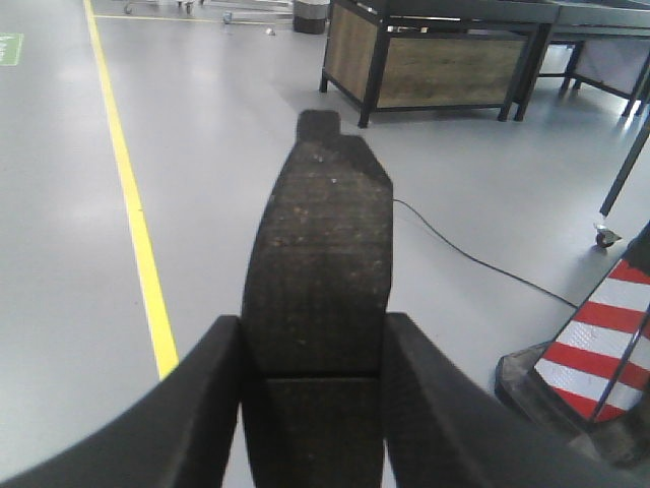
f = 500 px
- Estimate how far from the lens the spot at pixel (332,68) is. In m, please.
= 3.34
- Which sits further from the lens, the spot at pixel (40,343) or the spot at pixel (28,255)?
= spot at pixel (28,255)
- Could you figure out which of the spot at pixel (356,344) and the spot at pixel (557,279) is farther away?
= spot at pixel (557,279)
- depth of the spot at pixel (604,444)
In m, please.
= 1.26
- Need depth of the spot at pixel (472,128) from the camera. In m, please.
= 3.25
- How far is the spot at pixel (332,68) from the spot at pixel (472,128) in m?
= 1.00
